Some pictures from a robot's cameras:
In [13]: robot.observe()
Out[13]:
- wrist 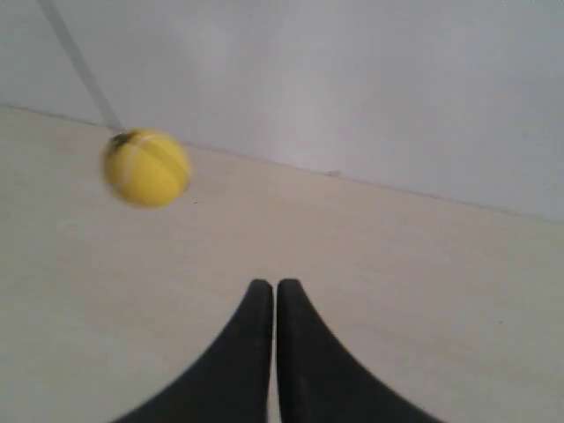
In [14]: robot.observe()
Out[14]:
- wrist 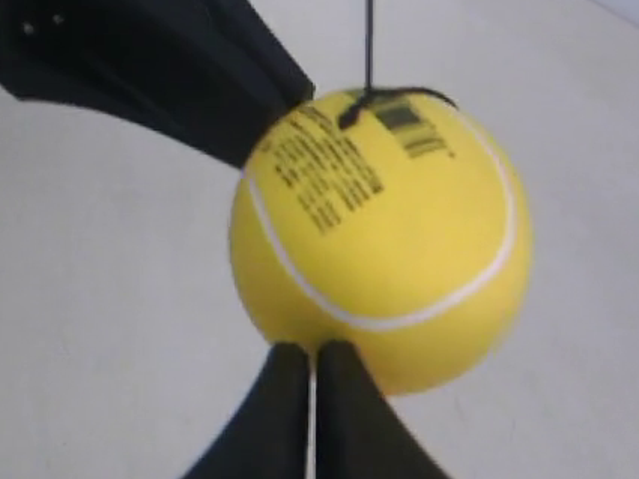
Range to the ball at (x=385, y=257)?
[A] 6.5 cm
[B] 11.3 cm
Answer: B
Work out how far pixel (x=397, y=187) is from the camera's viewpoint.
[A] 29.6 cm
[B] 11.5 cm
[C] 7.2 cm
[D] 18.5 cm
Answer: B
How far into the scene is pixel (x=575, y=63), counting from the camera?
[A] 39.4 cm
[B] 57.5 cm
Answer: B
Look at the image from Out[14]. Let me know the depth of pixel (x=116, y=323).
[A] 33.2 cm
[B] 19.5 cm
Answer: A
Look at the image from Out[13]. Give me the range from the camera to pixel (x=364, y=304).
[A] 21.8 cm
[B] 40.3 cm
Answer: B
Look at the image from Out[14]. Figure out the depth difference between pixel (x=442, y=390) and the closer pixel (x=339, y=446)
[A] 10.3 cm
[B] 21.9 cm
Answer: B
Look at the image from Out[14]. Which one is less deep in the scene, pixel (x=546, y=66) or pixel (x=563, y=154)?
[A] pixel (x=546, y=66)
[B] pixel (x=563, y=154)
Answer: B
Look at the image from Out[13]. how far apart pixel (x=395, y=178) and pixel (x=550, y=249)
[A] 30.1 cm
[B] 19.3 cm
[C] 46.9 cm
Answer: B
